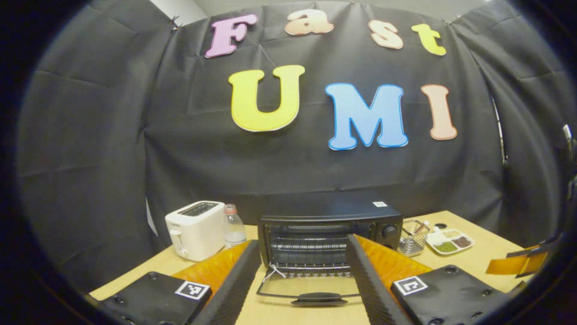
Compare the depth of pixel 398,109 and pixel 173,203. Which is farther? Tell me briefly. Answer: Of pixel 398,109 and pixel 173,203, the one sitting further away is pixel 173,203.
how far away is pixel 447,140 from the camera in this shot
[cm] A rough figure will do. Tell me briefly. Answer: Measured from the camera, pixel 447,140 is 70 cm away.
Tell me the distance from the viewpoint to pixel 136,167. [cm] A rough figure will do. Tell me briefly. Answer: Seen from the camera, pixel 136,167 lies at a depth of 72 cm.
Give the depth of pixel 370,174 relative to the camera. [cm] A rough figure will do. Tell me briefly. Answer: The z-distance from the camera to pixel 370,174 is 76 cm.
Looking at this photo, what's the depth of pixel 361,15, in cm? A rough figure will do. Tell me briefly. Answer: The z-distance from the camera to pixel 361,15 is 72 cm.
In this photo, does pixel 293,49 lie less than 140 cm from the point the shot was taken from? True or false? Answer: True
